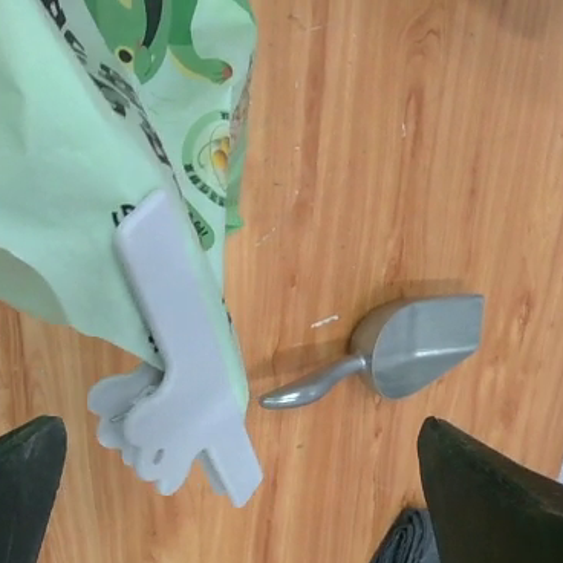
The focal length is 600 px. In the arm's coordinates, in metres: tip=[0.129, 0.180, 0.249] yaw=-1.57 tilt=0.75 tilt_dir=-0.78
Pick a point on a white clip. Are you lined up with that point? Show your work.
White clip: at (176, 415)
Going straight down, the gripper lands at: (175, 384)
Gap right in the picture: about 0.001 m
Gap up in the picture: about -0.012 m
Picture right, in the arm's axes = (cos(yaw), sin(yaw)) = (cos(-1.57), sin(-1.57)) = (0.001, -1.000)
Picture up, in the arm's axes = (-sin(yaw), cos(yaw)) = (1.000, 0.001)
Move = gap right * picture right + gap up * picture up = 0.001 * (0.001, -1.000) + (-0.012) * (1.000, 0.001) = (-0.012, -0.001) m
Target = tip + move = (0.129, 0.180) + (-0.012, -0.001) = (0.117, 0.179) m
Length of the move = sqrt((-0.012)^2 + (-0.001)^2) = 0.012 m
Lined up (within 0.02 m)? 0.012 < 0.02, so yes
